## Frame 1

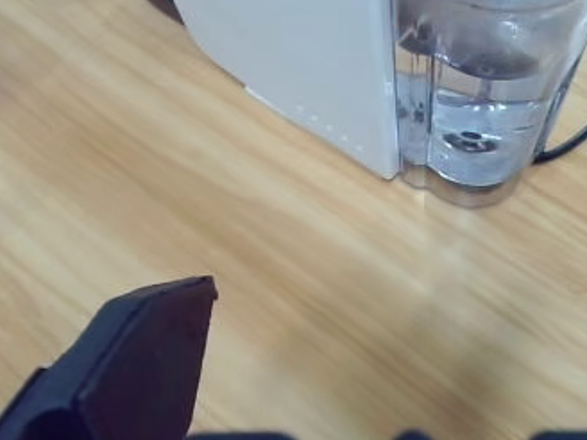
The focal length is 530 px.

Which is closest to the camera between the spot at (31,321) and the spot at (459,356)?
spot at (459,356)

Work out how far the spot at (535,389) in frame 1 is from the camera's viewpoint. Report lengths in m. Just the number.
0.260

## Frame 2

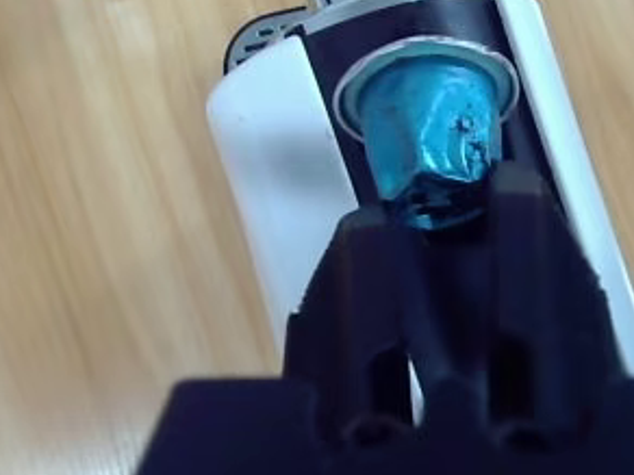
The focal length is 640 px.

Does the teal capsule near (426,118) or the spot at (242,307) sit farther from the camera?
spot at (242,307)

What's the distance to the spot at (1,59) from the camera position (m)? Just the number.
0.360

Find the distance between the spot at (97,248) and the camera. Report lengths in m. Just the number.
0.359

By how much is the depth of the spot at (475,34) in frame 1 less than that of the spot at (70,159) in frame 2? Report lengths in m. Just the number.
0.147

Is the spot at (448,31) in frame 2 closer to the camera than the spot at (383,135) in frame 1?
yes

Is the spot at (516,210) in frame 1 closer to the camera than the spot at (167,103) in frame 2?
yes

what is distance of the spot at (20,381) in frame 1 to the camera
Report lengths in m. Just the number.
0.321

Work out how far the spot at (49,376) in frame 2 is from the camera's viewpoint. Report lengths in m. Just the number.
0.355

